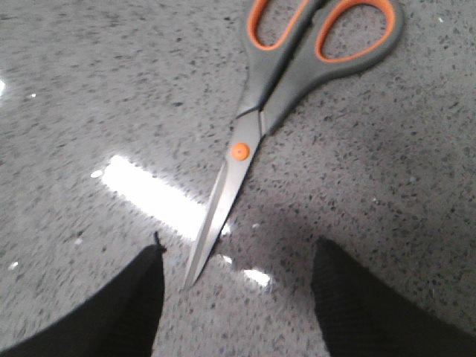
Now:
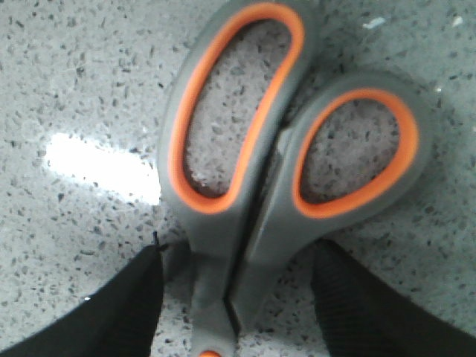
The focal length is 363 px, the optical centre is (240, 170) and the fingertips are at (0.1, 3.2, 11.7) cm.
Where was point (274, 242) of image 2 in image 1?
[298, 74]
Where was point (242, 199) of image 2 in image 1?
[284, 47]
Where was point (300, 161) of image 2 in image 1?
[322, 28]
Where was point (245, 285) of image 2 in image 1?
[273, 100]
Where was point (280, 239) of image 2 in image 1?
[303, 72]
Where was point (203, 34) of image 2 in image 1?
out of view
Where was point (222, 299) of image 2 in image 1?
[258, 107]
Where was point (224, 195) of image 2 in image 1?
[274, 44]
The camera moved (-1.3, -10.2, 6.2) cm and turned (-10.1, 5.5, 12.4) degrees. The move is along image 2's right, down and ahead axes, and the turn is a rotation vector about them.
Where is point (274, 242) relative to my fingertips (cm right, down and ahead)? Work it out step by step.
Match in image 1: (298, 74)
Lens distortion: small
Without the rotation = (298, 74) rotated by (10.1, -5.5, -12.4) degrees = (235, -4)
Parallax in y = -4 - 242 = -246 px
Pixels from centre = -4 - 170 = -174 px
Depth = (focal length × move down - pixels from centre × move ahead) / parallax = (363 × (-10.2) - (-174) × 6.2) / (-246) = (-3702.6 - (-1078.8)) / (-246) = -2623.8 / (-246) = 10.7 cm
Right of the camera = (x - centre x) × depth / focal length = (274 - 240) × 10.7 / 363 = 1.0 cm
Down from the camera = (y - centre y) × depth / focal length = (242 - 170) × 10.7 / 363 = 2.1 cm
Offset = (right, down, depth) - fingertips = (1.0, 2.1, 10.7) - (0.1, 3.2, 11.7) = (0.9, -1.1, -1.0) cm
Between the fingers? maybe
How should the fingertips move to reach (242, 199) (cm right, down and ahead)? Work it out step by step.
Match in image 1: (284, 47)
Lens distortion: small
Without the rotation = (284, 47) rotated by (10.1, -5.5, -12.4) degrees = (214, -32)
Parallax in y = -32 - 199 = -231 px
Pixels from centre = -32 - 170 = -202 px
Depth = (focal length × move down - pixels from centre × move ahead) / parallax = (363 × (-10.2) - (-202) × 6.2) / (-231) = (-3702.6 - (-1252.4)) / (-231) = -2450.2 / (-231) = 10.6 cm
Right of the camera = (x - centre x) × depth / focal length = (242 - 240) × 10.6 / 363 = 0.1 cm
Down from the camera = (y - centre y) × depth / focal length = (199 - 170) × 10.6 / 363 = 0.8 cm
Offset = (right, down, depth) - fingertips = (0.1, 0.8, 10.6) - (0.1, 3.2, 11.7) = (0.0, -2.4, -1.1) cm
Between the fingers? no
